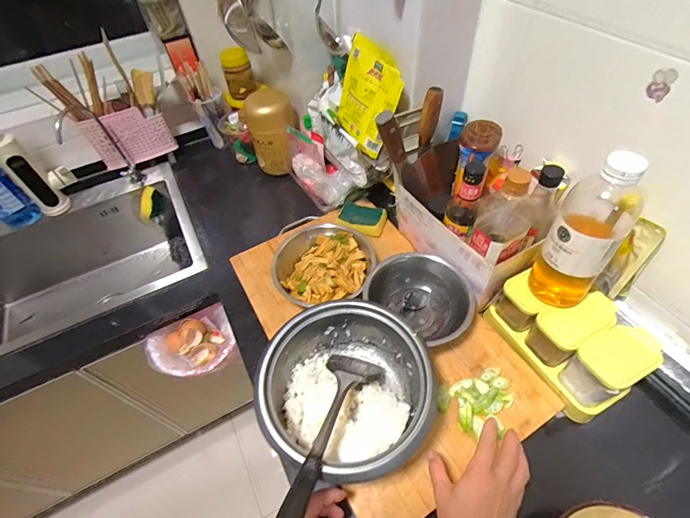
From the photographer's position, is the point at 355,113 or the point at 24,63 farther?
the point at 24,63

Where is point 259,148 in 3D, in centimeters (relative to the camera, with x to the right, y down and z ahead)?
(-20.3, -26.3, 85.3)

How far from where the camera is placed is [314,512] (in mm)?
409

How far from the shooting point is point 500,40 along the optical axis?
59.3 cm

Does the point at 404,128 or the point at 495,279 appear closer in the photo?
the point at 495,279

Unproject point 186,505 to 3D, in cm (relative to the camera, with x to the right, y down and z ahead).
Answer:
(-51.1, 79.3, 115.9)

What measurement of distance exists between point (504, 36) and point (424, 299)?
454 mm

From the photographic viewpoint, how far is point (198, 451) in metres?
1.189

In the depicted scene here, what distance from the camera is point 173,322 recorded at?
28.17 inches

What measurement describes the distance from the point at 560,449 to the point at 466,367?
0.234m

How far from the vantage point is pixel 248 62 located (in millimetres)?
900

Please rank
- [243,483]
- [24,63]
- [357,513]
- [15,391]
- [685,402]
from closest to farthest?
[357,513]
[685,402]
[15,391]
[24,63]
[243,483]

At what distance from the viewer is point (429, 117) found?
0.602 metres

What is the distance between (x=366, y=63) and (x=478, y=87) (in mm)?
212

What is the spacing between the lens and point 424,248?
2.280 ft

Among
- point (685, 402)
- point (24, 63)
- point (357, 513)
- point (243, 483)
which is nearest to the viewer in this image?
point (357, 513)

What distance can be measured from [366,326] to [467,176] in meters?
0.277

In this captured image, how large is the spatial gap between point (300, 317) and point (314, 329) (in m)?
0.035

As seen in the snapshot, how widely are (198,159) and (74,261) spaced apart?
0.426 m

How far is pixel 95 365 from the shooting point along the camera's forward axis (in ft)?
2.459

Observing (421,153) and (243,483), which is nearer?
(421,153)

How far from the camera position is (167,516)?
1.140m

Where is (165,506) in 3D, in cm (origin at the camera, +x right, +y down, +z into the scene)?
(-57.0, 78.7, 114.4)
